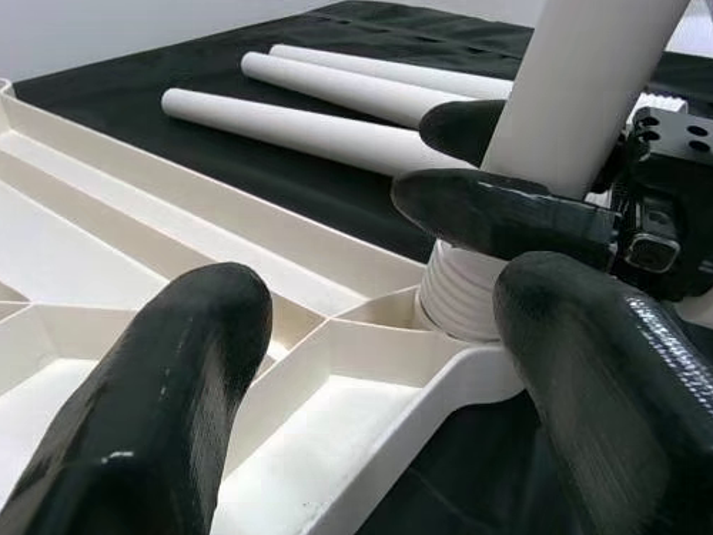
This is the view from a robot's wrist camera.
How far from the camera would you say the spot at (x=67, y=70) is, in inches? 21.8 in
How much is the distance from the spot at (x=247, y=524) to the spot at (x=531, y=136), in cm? 14.6 cm
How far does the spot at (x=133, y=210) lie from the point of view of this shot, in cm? 33.9 cm
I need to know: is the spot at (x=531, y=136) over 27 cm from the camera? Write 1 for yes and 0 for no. 0
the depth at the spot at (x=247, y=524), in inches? 7.0 in
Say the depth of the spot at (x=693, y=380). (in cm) 6.3 cm
